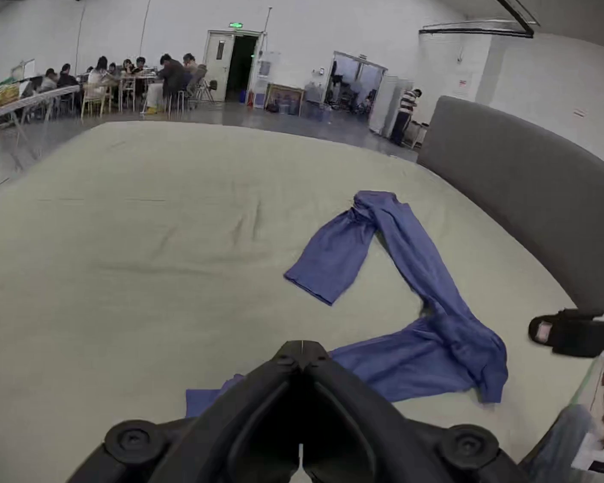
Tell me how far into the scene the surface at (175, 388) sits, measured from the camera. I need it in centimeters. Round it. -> about 20 cm
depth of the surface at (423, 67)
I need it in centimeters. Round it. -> about 587 cm
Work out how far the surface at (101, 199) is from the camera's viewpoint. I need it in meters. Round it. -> about 0.42 m
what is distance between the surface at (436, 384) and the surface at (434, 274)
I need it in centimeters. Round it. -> about 22 cm
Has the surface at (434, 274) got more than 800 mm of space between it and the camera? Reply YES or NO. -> NO
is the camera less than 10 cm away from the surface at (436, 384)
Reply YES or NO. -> NO
